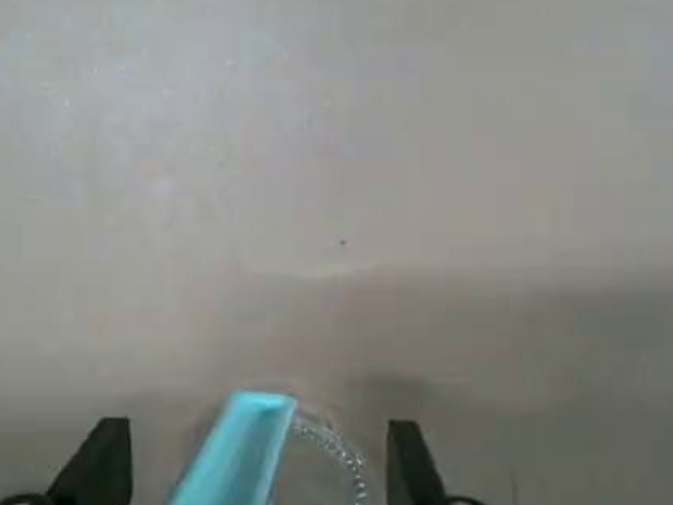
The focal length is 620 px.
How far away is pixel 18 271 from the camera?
10.17 inches

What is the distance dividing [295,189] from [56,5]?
12.5 cm

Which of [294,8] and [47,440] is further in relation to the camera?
[47,440]

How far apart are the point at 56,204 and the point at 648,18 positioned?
0.804 ft

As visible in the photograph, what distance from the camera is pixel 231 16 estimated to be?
24.5cm

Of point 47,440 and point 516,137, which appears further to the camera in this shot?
point 47,440

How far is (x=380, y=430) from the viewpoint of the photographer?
0.258 meters

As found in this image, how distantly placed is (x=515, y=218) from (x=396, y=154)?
0.172 ft

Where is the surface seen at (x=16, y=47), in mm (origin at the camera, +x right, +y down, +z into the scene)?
(-134, -86, 249)

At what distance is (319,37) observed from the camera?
0.244m

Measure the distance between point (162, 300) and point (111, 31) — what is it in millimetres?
113

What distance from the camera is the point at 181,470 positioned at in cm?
26.3

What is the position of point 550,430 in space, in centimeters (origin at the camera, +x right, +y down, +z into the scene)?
(8.5, 7.1, 25.5)

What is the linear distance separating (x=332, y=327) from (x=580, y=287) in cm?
9.9

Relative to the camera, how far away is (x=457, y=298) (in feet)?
0.826

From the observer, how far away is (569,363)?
0.252 metres

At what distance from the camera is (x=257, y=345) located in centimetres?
25.7

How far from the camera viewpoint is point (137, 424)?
10.33 inches

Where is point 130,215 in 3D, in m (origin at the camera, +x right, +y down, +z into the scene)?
(-0.086, -0.015, 0.254)
